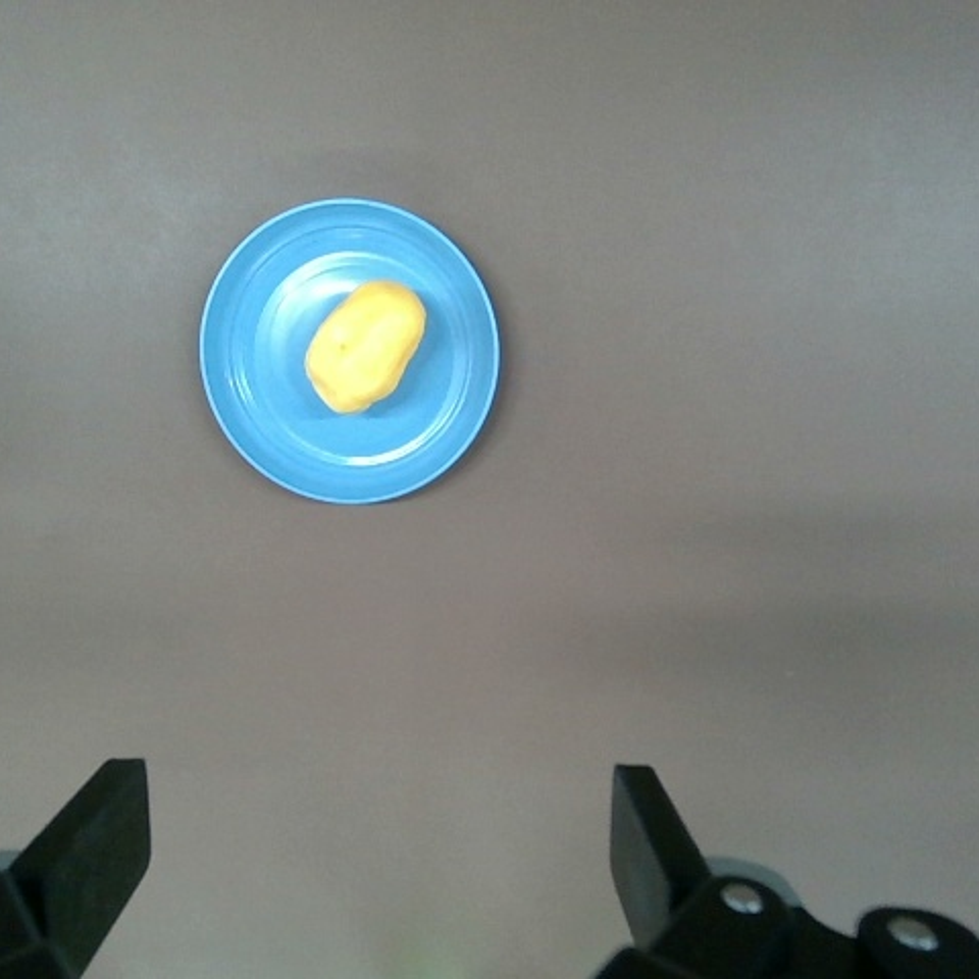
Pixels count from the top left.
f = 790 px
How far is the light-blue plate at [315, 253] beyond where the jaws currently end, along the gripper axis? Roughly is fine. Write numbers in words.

Thirty-nine centimetres.

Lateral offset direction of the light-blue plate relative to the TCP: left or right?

Left.

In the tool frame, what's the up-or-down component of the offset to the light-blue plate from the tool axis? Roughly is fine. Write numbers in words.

Up eighteen centimetres.

